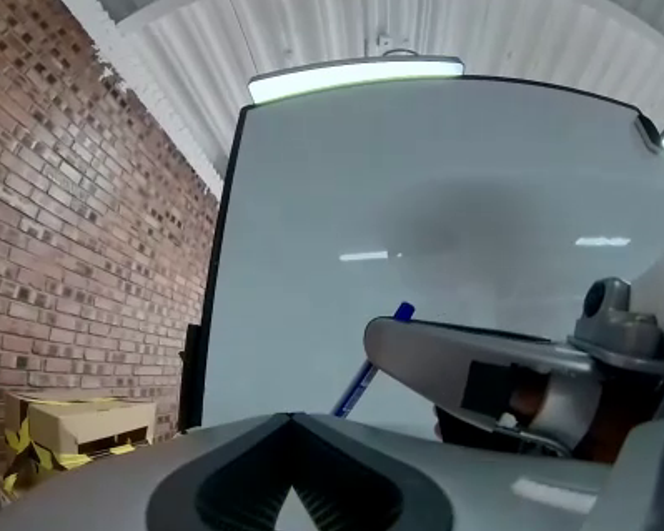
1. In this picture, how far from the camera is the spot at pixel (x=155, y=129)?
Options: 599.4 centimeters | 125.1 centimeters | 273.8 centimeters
125.1 centimeters
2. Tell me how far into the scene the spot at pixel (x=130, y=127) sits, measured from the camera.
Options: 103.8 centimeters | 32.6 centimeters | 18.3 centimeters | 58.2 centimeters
103.8 centimeters
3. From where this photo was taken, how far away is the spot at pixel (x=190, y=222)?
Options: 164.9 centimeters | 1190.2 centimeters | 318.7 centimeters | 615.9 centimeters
164.9 centimeters
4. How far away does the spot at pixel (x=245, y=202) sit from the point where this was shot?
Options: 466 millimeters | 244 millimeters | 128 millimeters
466 millimeters
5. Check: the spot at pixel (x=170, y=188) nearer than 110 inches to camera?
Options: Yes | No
Yes
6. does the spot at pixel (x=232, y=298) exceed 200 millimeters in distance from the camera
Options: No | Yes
Yes
